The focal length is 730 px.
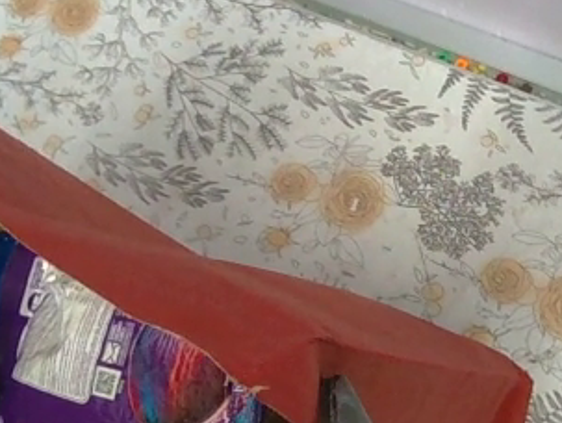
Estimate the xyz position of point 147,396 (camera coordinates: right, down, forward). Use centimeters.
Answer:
(-5.5, 7.5, 29.4)

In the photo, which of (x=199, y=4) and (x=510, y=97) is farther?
(x=199, y=4)

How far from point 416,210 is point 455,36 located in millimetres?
125

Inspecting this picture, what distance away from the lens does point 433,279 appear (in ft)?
1.409

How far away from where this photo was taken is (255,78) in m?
0.505

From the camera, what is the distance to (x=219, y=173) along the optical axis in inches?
19.13

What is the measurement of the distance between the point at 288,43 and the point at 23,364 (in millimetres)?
281

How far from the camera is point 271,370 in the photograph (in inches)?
4.92

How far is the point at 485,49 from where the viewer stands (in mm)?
477

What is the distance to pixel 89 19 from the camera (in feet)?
1.813

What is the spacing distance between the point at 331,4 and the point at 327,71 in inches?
2.21

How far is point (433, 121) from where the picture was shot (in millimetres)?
465

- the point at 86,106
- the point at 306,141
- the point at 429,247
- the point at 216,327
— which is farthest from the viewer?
the point at 86,106

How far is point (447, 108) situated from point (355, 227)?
97 millimetres

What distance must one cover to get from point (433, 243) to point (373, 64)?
130 millimetres

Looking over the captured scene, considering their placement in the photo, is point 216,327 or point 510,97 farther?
point 510,97

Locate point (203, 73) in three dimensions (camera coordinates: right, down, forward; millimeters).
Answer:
(-53, -93, 515)

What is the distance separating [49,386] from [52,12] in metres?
0.333

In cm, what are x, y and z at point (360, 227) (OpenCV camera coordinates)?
(5.0, 1.0, 45.1)

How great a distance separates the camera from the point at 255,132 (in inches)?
19.31

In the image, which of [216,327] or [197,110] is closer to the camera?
[216,327]

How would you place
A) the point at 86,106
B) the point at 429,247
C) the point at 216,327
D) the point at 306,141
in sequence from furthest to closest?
the point at 86,106
the point at 306,141
the point at 429,247
the point at 216,327

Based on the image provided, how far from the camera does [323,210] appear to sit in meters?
0.461
